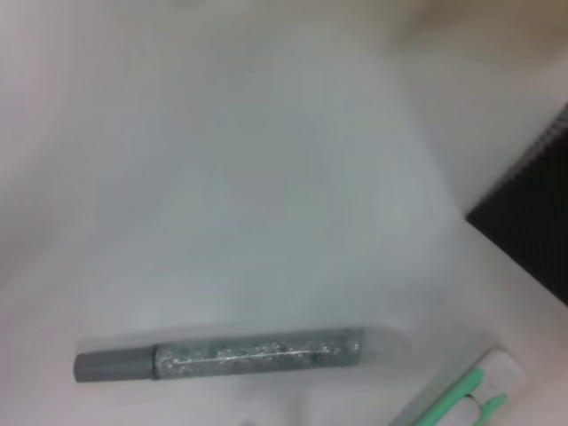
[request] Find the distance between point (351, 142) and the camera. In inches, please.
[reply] 9.3in
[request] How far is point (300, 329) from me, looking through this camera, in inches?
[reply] 8.6in
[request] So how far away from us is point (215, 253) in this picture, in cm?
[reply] 22.9cm
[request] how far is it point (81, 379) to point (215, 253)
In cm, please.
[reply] 7.1cm
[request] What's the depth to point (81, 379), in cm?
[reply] 21.2cm
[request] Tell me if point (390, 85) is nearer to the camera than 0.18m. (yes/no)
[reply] no
